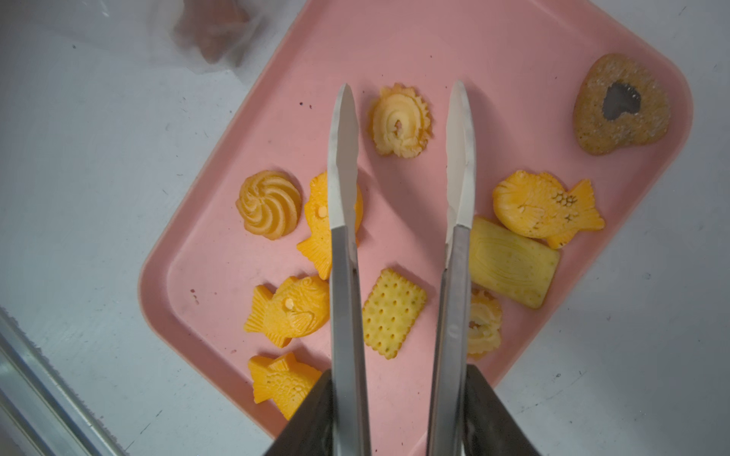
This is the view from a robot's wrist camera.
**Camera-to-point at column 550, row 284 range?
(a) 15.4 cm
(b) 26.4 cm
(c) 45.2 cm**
(a)

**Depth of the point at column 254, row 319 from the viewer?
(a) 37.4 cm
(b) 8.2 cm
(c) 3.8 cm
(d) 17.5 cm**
(d)

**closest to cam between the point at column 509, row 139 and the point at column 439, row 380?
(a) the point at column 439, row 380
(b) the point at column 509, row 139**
(a)

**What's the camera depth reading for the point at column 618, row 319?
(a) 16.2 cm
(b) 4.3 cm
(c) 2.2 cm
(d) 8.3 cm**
(a)

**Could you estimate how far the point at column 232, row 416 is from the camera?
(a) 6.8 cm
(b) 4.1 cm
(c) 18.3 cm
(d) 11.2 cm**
(c)

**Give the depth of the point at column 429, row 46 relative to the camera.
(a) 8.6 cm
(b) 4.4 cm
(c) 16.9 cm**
(c)

